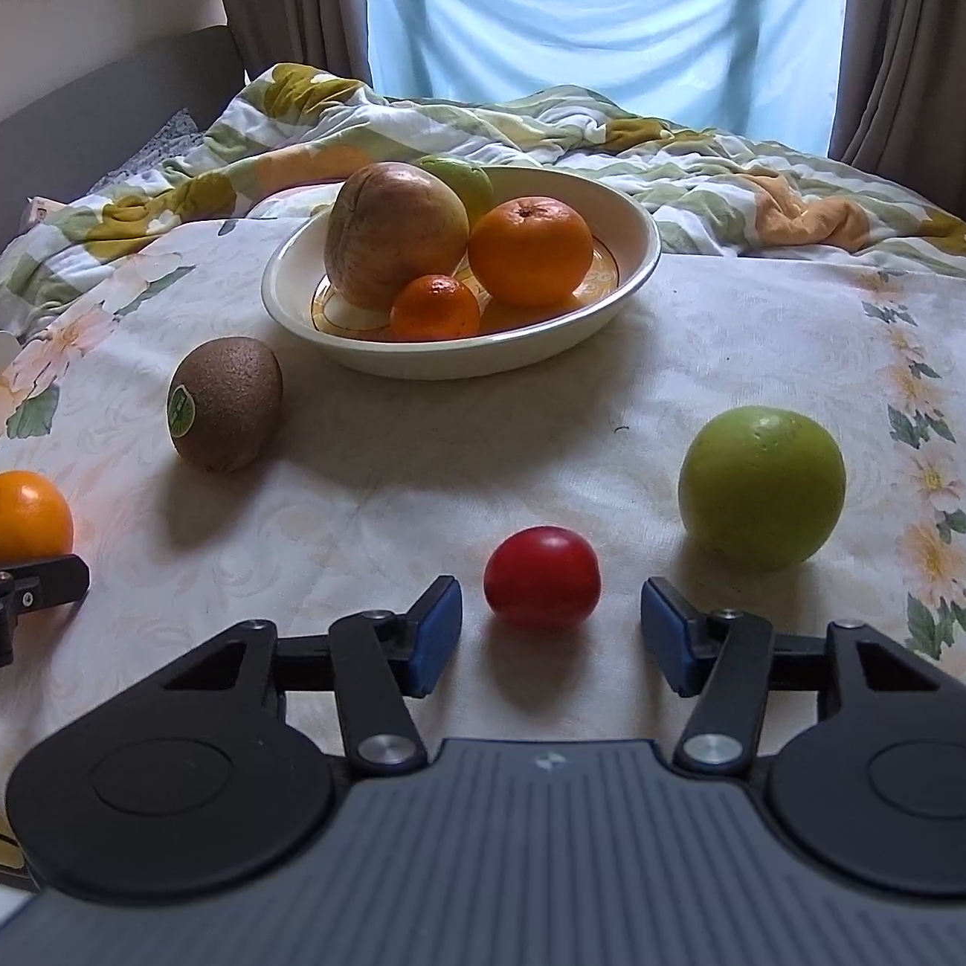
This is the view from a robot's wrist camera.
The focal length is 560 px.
Which side of the green apple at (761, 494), left or right from the camera's view, is nearer to the red tomato at (541, 582) for a hand to reach in?
left
Suppose the green apple and the red tomato at (541, 582) switched positions. On which side of the red tomato at (541, 582) would the green apple then be, right or left?
left
